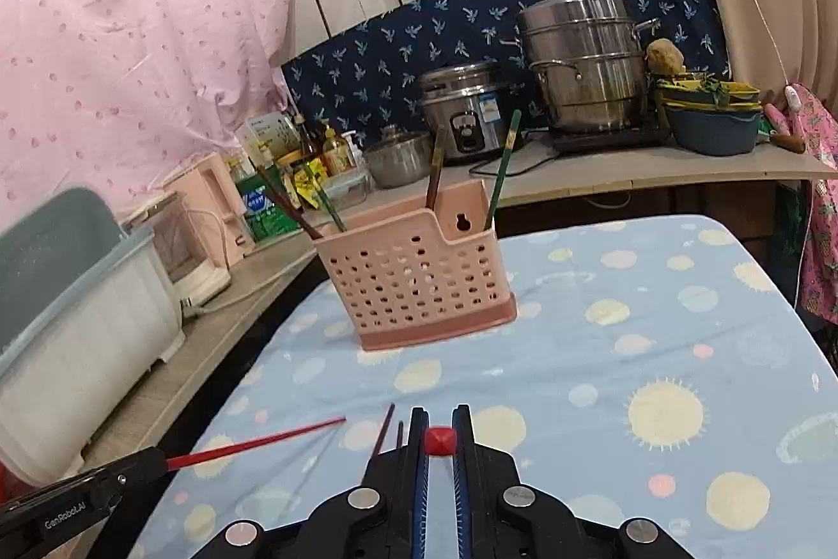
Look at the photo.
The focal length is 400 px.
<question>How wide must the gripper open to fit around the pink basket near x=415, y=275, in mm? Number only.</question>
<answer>180</answer>
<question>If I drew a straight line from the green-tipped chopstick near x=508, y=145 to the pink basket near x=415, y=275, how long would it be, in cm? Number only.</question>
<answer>16.1</answer>
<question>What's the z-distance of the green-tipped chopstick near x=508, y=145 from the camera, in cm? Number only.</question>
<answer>35.5</answer>
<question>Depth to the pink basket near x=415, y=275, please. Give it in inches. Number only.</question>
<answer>15.7</answer>
